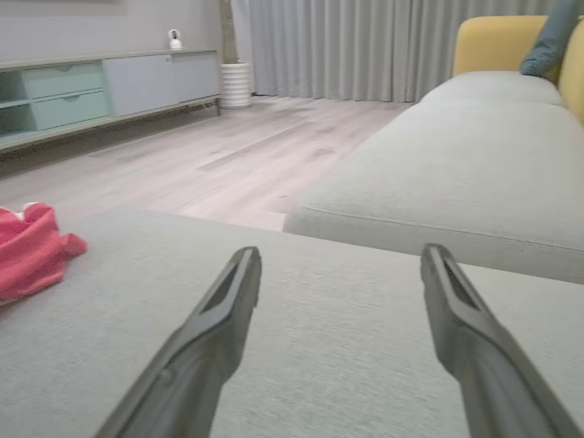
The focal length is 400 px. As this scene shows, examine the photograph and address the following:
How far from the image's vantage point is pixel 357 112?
326.0cm

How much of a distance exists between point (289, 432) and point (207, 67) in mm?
3222

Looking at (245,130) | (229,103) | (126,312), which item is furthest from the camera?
(229,103)

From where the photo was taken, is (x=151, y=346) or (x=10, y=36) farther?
(x=10, y=36)

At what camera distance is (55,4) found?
94.02 inches

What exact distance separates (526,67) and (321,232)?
1.964 meters

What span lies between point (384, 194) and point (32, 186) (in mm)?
1832

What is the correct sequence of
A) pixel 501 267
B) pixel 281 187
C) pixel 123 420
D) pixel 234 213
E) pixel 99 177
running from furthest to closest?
pixel 99 177 > pixel 281 187 > pixel 234 213 > pixel 501 267 > pixel 123 420

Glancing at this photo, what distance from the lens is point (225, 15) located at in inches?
132.52

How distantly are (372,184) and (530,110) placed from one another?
0.800 m

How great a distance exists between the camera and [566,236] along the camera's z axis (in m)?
0.478

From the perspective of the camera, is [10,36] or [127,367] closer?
[127,367]

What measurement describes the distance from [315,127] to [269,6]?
1838mm

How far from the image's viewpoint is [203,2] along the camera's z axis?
3.370 m

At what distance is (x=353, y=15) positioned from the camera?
354.2 cm

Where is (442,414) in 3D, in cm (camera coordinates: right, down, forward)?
(8.4, 10.9, 21.3)

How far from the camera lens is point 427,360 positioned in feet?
0.824

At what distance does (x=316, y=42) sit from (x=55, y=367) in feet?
12.902

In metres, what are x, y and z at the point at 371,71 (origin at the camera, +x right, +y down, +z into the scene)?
(0.730, -1.359, 3.659)

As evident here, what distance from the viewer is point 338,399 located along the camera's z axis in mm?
231

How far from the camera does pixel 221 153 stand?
222.4cm

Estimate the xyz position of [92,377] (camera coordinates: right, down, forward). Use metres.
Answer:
(-0.129, 0.103, 0.271)
